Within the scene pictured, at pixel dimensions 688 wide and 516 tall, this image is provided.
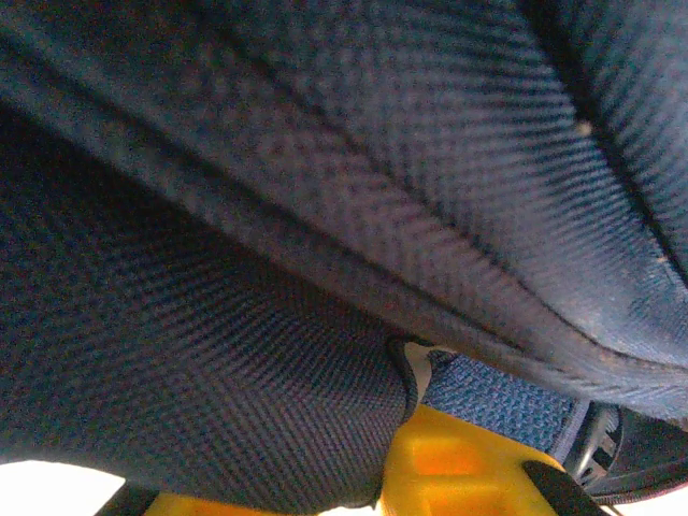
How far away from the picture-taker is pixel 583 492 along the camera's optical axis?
0.057 m

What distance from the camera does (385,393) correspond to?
0.062 m

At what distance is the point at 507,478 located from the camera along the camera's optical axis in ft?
0.195

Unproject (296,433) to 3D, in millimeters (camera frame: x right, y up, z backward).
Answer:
(-6, -22, -54)

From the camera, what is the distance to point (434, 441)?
0.234 feet

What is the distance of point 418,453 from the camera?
0.069 metres

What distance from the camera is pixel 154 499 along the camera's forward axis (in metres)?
0.055

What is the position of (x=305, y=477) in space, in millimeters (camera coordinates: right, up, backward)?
(-5, -29, -56)

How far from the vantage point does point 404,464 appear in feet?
0.210

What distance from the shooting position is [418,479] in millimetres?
60

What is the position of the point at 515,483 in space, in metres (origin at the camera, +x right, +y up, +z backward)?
(0.024, -0.031, -0.059)

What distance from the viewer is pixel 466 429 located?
0.073 m
